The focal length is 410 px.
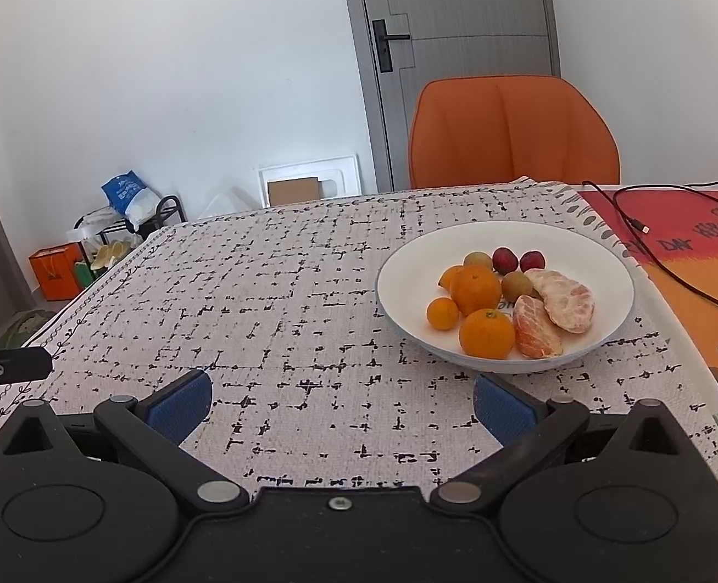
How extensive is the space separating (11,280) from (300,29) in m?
2.406

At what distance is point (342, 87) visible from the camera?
1.608 meters

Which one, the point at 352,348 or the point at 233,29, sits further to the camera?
the point at 233,29

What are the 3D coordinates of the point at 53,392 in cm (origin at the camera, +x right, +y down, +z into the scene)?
(-28.3, 9.9, 29.7)

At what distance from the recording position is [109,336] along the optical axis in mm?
373

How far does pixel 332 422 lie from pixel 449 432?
0.244 ft

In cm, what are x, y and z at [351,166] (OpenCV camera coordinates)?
(-3.2, -55.9, 177.4)

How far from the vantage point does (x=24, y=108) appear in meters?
1.642

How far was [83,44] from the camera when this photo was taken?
1480mm

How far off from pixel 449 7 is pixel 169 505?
1.841m

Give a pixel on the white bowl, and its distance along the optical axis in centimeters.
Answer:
(400, 265), 35.0 centimeters

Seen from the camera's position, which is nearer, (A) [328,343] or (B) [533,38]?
(A) [328,343]

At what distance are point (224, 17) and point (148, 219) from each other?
104.4cm

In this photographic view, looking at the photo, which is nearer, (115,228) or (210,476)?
(210,476)

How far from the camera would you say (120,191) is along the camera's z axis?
1.734m

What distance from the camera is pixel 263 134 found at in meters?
1.743

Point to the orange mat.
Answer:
[702,276]

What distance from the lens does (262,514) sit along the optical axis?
5.2cm

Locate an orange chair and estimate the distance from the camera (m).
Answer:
(513,133), 0.809 m

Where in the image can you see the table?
[274, 298]

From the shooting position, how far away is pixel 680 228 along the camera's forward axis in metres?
0.404
